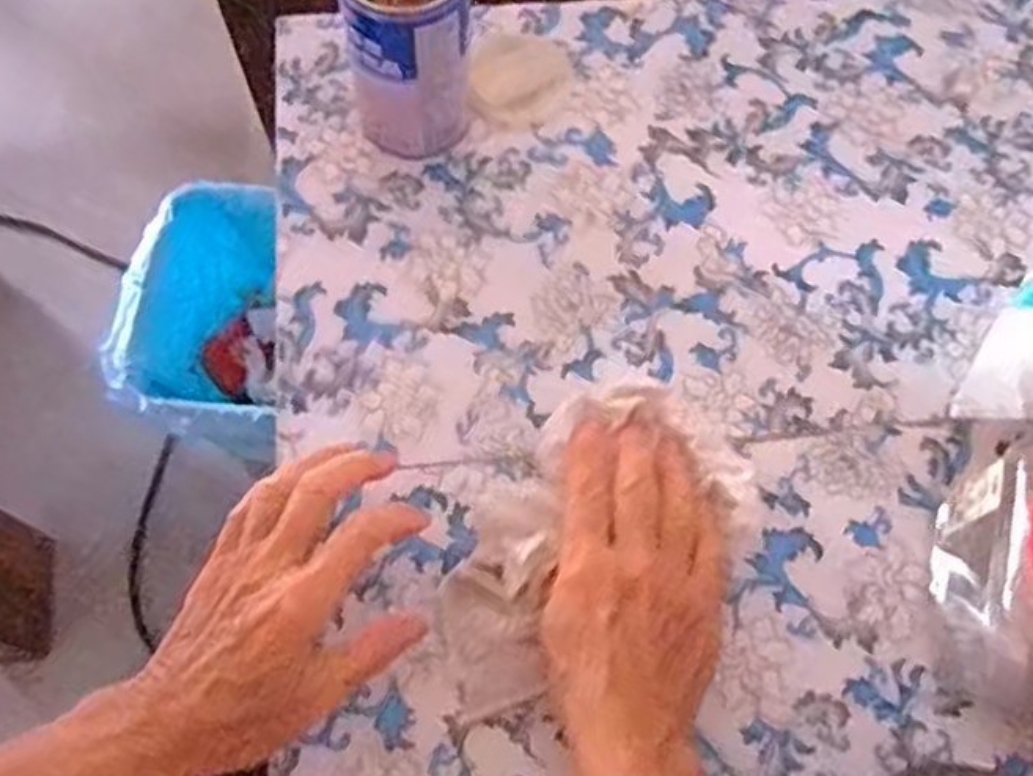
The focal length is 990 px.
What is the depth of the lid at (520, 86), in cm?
59.1
